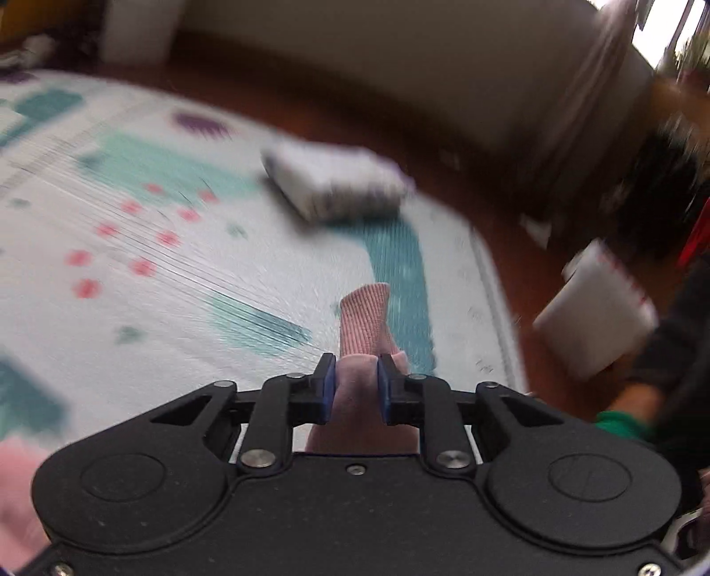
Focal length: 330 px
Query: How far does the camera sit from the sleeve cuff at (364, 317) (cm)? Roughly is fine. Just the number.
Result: 16
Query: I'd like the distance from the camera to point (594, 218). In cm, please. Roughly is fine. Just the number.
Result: 104
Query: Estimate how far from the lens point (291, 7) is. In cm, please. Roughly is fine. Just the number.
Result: 90
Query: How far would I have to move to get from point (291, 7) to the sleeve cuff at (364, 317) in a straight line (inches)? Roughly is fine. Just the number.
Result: 52
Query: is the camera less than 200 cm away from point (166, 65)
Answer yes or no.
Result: Yes.
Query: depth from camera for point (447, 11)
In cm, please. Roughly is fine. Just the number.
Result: 85
